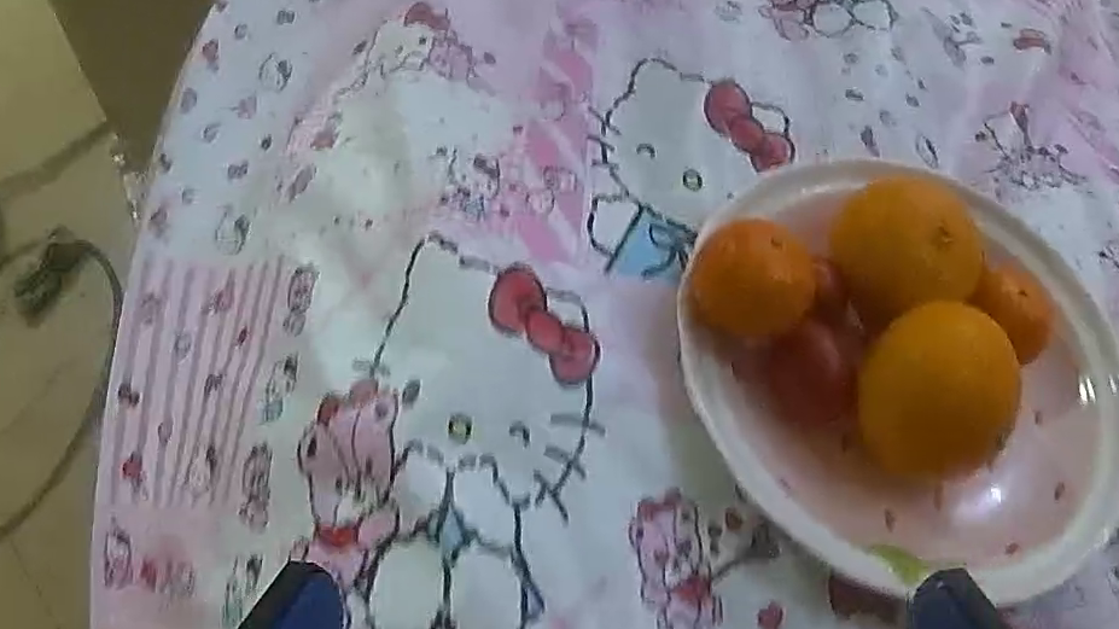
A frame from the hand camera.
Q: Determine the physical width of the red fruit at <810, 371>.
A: 3 centimetres
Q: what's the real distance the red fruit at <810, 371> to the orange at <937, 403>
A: 5 centimetres
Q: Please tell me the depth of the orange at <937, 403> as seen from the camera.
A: 23 centimetres
